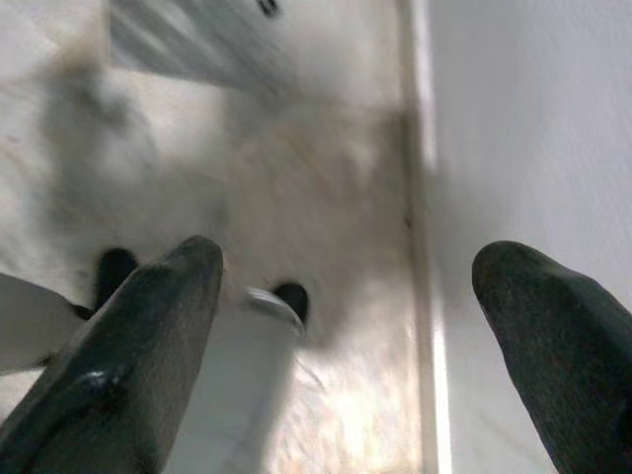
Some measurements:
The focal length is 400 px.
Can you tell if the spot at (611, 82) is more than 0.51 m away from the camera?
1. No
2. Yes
1.

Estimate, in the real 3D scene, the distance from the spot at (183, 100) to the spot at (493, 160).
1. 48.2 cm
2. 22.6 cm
1.

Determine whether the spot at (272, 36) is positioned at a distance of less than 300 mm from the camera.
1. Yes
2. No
2.

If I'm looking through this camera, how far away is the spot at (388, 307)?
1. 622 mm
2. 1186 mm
1.

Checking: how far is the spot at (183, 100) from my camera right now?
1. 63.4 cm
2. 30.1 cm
1.

